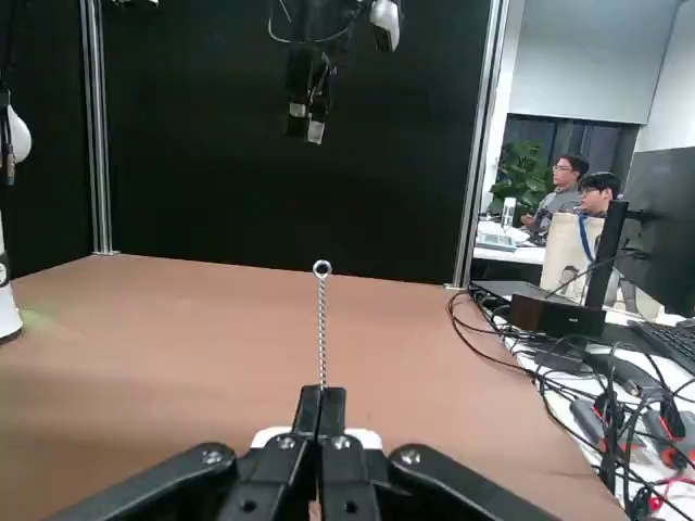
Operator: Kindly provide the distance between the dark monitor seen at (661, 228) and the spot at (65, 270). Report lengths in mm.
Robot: 1499
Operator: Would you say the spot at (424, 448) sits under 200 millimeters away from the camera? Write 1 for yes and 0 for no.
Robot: 1
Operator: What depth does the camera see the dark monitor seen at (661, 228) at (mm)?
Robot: 897
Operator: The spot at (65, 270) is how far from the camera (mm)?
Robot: 1173
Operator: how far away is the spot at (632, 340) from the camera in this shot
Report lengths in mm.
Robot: 1005
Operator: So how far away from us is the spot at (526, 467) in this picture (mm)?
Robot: 534
